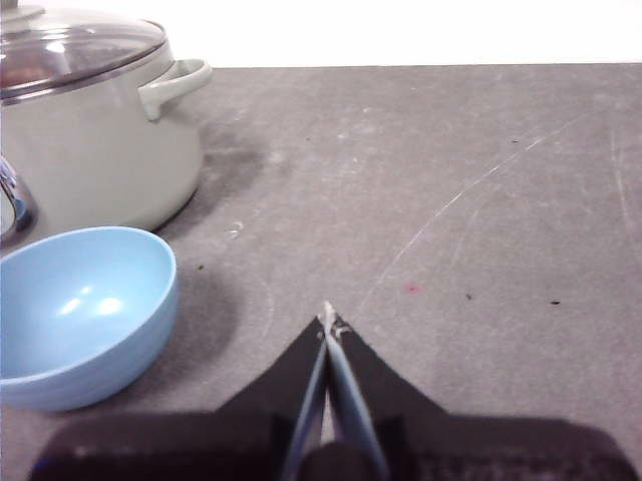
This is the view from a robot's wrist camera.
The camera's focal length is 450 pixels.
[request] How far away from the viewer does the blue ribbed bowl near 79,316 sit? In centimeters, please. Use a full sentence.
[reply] The distance between the lens and the blue ribbed bowl near 79,316 is 29.1 centimeters.
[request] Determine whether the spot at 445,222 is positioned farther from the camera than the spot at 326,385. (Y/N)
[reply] Y
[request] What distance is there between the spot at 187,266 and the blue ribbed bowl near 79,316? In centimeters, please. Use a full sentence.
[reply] As the crow flies, the spot at 187,266 to the blue ribbed bowl near 79,316 is 8.2 centimeters.
